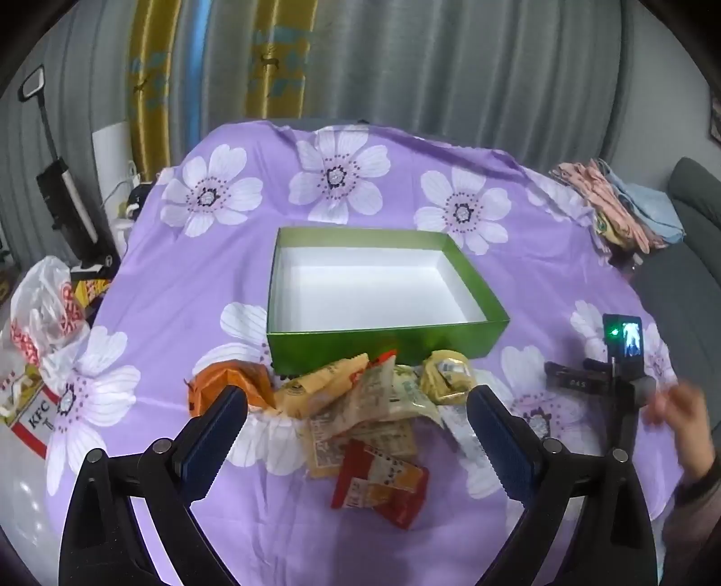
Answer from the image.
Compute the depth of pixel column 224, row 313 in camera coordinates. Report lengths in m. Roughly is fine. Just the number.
0.33
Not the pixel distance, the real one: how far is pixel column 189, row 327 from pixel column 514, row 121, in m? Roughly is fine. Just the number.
1.28
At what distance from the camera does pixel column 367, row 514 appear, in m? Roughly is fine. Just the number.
0.19
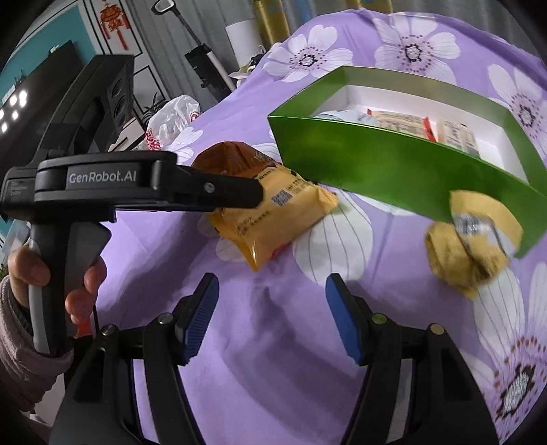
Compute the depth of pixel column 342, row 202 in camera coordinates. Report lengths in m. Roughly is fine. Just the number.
0.18
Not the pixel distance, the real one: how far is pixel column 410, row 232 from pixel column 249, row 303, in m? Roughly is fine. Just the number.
0.14
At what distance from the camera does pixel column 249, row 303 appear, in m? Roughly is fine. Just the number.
0.14
